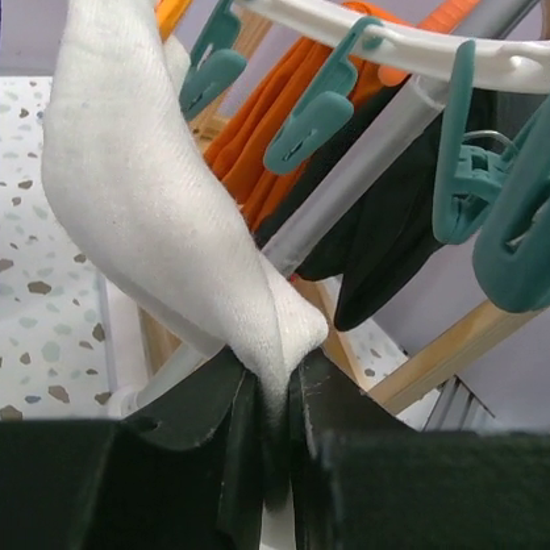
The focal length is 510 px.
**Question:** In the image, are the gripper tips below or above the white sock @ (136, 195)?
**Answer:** below

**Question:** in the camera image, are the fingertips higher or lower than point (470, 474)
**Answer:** higher

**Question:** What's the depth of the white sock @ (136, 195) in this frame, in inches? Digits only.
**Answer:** 4.9

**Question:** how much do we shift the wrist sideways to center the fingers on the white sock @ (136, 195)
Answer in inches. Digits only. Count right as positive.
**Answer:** -1.3

